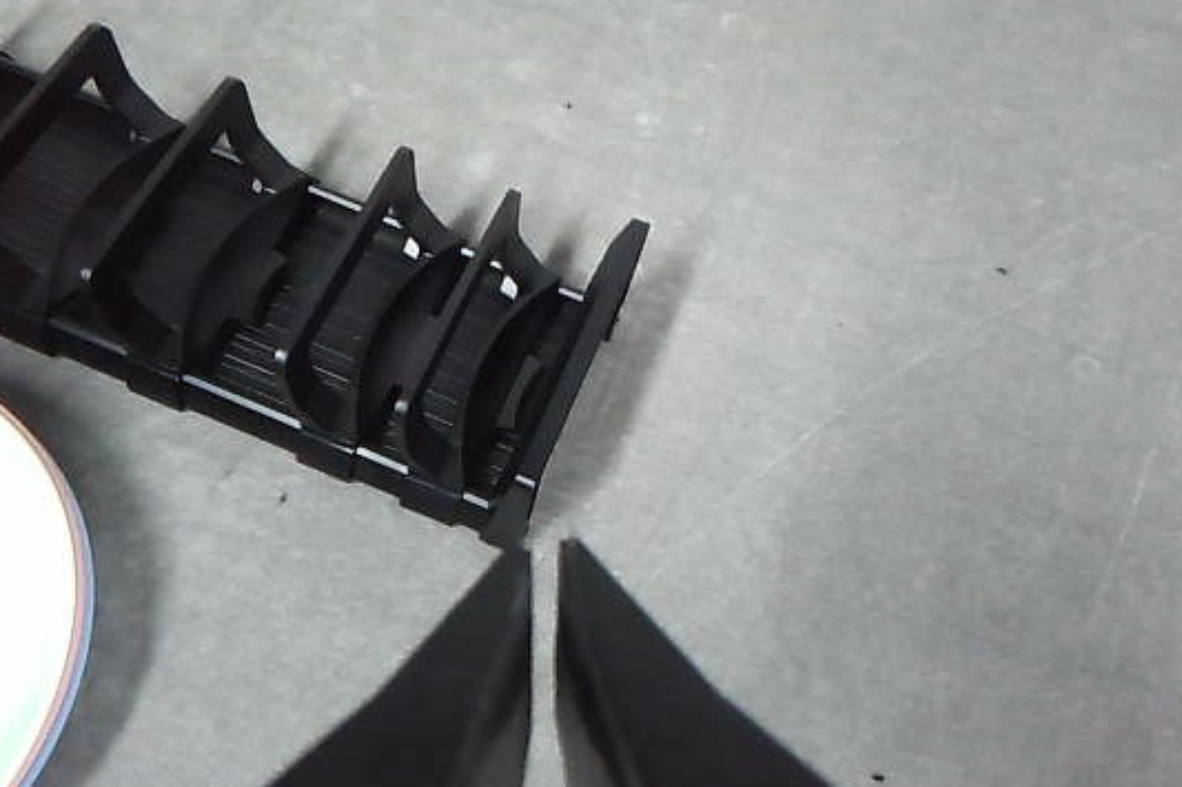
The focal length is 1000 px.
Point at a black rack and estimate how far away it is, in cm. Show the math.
Position in the image: (156, 249)
Edges: (123, 377), (234, 80)
Size in pixels = sqrt((234 - 123)^2 + (377 - 80)^2) = 317 px
True size ≈ 12.6 cm
Distance from the camera = focal length * true size / size in pixels = 1000 * 12.6 / 317 = 39.7 cm
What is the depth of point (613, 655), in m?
0.091
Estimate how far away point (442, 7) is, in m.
0.526
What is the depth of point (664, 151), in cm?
49.9
